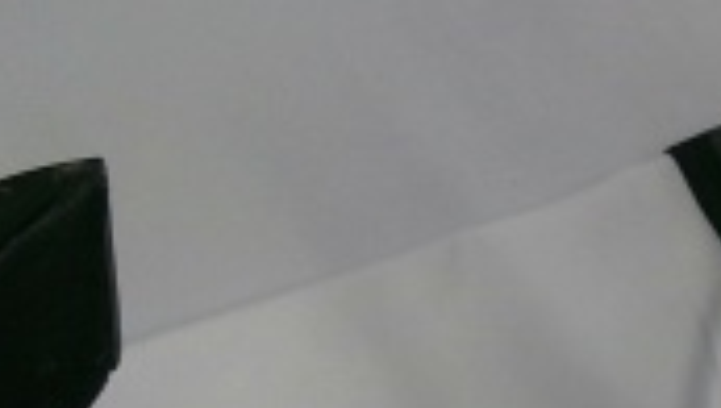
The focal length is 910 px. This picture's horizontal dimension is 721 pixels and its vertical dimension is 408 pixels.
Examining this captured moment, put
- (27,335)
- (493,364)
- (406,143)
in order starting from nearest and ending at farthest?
1. (27,335)
2. (493,364)
3. (406,143)

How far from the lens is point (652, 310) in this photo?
0.744 feet

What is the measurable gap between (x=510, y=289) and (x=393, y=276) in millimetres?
31

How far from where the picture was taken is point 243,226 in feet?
0.86

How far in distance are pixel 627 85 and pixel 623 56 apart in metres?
0.01

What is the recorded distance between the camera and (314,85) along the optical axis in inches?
11.22

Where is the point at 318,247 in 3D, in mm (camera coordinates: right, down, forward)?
(-11, 12, 253)

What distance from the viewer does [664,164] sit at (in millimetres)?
250

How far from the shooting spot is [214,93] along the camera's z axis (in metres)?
0.29

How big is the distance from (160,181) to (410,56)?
0.278 ft

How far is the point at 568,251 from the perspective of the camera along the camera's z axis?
24.0cm

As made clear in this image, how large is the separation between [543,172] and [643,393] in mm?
69

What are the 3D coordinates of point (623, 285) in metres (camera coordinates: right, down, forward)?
(0.068, 0.021, 0.232)

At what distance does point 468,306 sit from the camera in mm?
236

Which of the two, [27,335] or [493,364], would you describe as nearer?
[27,335]

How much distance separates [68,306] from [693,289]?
0.602 feet

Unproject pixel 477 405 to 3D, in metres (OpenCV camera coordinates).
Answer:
(0.029, 0.048, 0.222)

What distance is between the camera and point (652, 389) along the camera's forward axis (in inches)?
8.49

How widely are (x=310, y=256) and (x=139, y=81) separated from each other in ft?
0.29

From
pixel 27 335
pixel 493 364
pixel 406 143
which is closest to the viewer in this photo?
pixel 27 335

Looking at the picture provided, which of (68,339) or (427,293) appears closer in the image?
(68,339)

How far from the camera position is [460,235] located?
24.8cm

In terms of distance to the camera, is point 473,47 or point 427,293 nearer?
point 427,293
